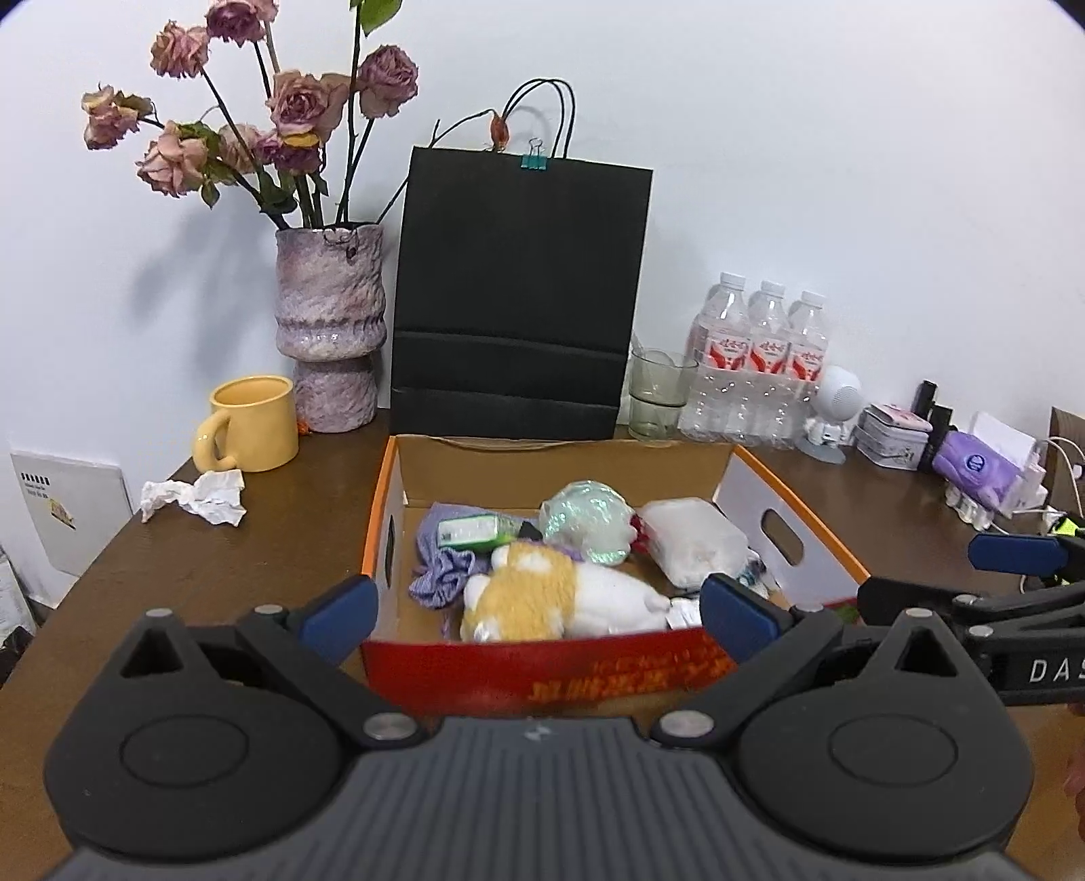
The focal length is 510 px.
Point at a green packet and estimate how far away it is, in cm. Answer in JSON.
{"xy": [480, 533], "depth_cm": 32.7}
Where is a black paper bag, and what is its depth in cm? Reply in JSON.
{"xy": [517, 264], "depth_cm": 49.7}
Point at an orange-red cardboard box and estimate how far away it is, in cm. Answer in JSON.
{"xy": [435, 674], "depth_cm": 23.6}
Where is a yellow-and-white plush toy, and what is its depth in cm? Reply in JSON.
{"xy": [536, 594], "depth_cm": 27.6}
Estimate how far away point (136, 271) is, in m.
0.553
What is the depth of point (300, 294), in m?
0.480
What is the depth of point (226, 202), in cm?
53.1
